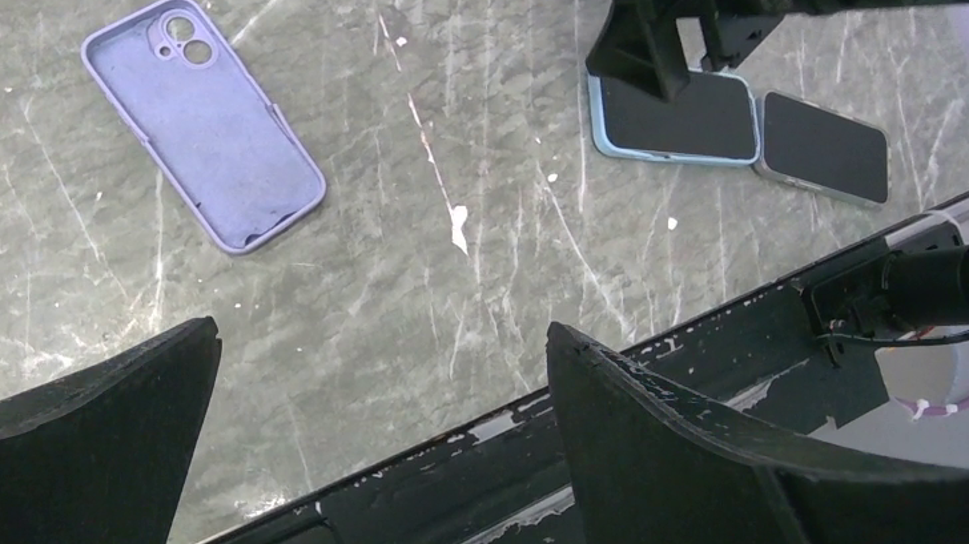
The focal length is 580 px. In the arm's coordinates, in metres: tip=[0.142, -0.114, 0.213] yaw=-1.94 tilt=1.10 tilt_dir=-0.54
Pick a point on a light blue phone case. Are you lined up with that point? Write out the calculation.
Light blue phone case: at (618, 152)
Where the gripper would land, going straight down: (285, 353)
Gap right in the image ≈ 0.232 m
Gap up in the image ≈ 0.151 m
Image right, in the arm's axes = (cos(yaw), sin(yaw)) = (cos(-1.94), sin(-1.94)) = (-0.361, -0.933)
Image up, in the arm's axes = (-sin(yaw), cos(yaw)) = (0.933, -0.361)
Move = gap right × image right + gap up × image up = 0.232 × (-0.361, -0.933) + 0.151 × (0.933, -0.361) = (0.057, -0.271) m
Target = tip + move = (0.142, -0.114) + (0.057, -0.271) = (0.199, -0.385) m
Length of the move = √(0.057² + (-0.271)²) = 0.277 m
Lined up (within 0.02 m)? 0.277 ≥ 0.02, so no
